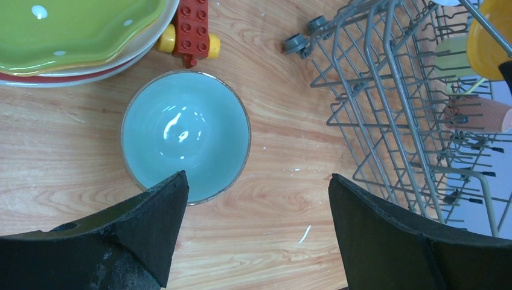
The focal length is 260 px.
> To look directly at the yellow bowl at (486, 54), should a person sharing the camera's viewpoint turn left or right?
right
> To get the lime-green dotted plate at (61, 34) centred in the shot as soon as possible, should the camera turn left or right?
left
